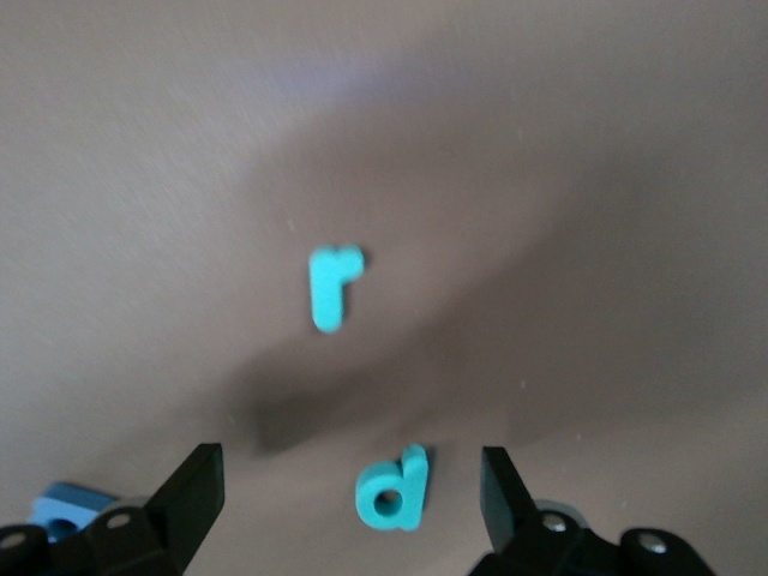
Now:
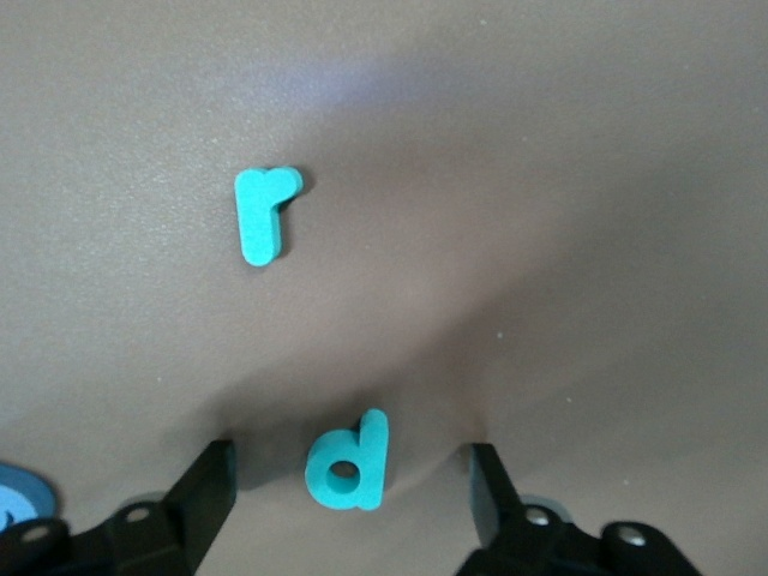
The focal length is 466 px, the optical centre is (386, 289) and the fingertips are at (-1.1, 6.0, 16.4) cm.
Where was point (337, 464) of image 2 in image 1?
[383, 492]
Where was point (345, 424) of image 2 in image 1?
[389, 458]
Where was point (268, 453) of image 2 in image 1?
[324, 483]
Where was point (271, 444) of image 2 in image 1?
[326, 475]
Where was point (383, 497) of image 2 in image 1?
[422, 520]
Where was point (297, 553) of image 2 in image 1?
[344, 567]
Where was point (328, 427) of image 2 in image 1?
[374, 461]
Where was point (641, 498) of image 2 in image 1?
[653, 507]
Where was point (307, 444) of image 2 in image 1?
[357, 475]
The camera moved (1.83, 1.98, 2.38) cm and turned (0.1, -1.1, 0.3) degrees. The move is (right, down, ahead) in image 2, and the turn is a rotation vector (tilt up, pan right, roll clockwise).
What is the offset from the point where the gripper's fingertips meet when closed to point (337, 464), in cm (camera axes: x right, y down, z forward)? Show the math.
Match in image 1: (383, 492)
Lens distortion: small
With the camera's turn undone = (383, 492) rotated by (-0.1, 1.1, -0.3) degrees = (393, 493)
Parallax in x = 393 − 337 = 56 px
Pixels from centre = 393 − 386 = 7 px
Depth = (focal length × move right − pixels from centre × move ahead) / parallax = (466 × 1.83 − 7 × 2.38) / 56 = (852.78 − 16.66) / 56 = 836.12 / 56 = 14.9 cm
Right of the camera = (x − centre x) × depth / focal length = (337 − 386) × 14.9 / 466 = -1.6 cm
Down from the camera = (y − centre y) × depth / focal length = (464 − 289) × 14.9 / 466 = 5.6 cm
Offset = (right, down, depth) − fingertips = (-1.6, 5.6, 14.9) − (-1.1, 6.0, 16.4) = (-0.5, -0.4, -1.5) cm
Between the fingers? yes
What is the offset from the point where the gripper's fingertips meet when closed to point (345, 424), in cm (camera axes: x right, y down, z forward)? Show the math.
Match in image 1: (389, 458)
Lens distortion: small
With the camera's turn undone = (389, 458) rotated by (-0.1, 1.1, -0.3) degrees = (399, 459)
Parallax in x = 399 − 345 = 54 px
Pixels from centre = 399 − 386 = 13 px
Depth = (focal length × move right − pixels from centre × move ahead) / parallax = (466 × 1.83 − 13 × 2.38) / 54 = (852.78 − 30.94) / 54 = 821.84 / 54 = 15.2 cm
Right of the camera = (x − centre x) × depth / focal length = (345 − 386) × 15.2 / 466 = -1.3 cm
Down from the camera = (y − centre y) × depth / focal length = (424 − 289) × 15.2 / 466 = 4.4 cm
Offset = (right, down, depth) − fingertips = (-1.3, 4.4, 15.2) − (-1.1, 6.0, 16.4) = (-0.2, -1.6, -1.2) cm
Between the fingers? maybe
